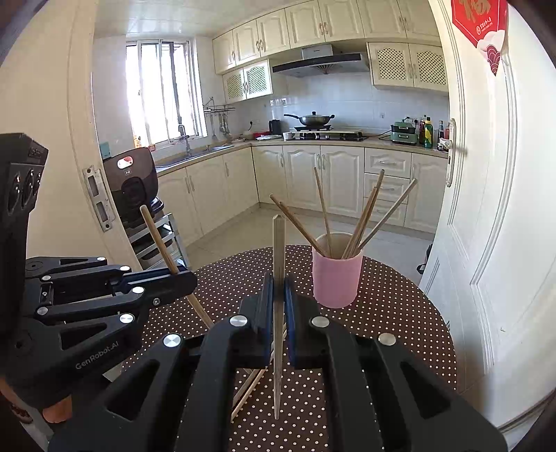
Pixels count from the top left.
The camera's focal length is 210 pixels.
### Find the difference in distance from the camera, pixel (138, 265) versus the pink cup at (336, 278). Use feet.
0.4

### Who is nearer to the camera, pixel (127, 312) or pixel (189, 230)?
pixel (127, 312)

### Can you estimate how far pixel (228, 131) is from the pink cup at (336, 278) in feet?
8.7

### So how far away from us is pixel (139, 261) in this picture in feet?
2.8

